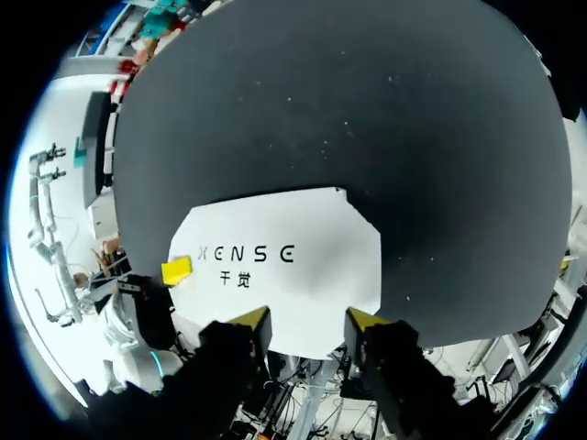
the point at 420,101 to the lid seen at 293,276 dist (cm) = 22.7
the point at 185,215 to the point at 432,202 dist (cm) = 36.6
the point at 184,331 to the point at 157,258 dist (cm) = 245.0
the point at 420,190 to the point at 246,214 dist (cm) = 18.9
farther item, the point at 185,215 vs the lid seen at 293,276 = point at 185,215
